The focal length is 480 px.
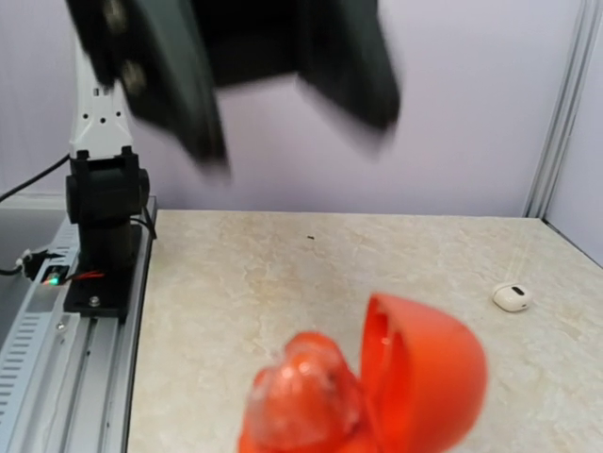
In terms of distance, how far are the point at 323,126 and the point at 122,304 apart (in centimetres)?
43.6

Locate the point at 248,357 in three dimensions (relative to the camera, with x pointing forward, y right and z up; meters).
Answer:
(0.458, -0.047, -0.127)

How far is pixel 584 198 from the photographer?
809 mm

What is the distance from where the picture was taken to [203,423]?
0.377m

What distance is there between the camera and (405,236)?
0.741m

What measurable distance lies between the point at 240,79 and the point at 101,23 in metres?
0.050

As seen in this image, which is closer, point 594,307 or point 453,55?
point 594,307

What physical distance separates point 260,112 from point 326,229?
8.22 inches

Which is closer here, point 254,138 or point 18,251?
point 18,251

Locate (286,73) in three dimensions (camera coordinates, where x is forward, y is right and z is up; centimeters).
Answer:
(16.2, -0.3, 5.3)

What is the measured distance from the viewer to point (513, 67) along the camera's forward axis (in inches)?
30.97

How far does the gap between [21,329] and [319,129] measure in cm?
52.7

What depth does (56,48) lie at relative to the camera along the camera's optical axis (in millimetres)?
636

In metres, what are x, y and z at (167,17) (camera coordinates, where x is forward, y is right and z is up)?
(0.093, -0.027, 0.043)

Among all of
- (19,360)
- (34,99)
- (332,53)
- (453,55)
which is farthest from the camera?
(453,55)

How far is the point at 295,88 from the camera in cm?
73.1

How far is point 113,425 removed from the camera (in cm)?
36.2

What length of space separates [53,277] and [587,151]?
89.0 centimetres

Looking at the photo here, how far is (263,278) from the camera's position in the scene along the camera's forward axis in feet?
1.929

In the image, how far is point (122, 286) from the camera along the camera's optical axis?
20.42 inches

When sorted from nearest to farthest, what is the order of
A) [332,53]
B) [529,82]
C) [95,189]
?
[332,53] → [95,189] → [529,82]

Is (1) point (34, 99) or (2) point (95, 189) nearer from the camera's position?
(2) point (95, 189)

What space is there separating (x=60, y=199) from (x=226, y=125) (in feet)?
0.940
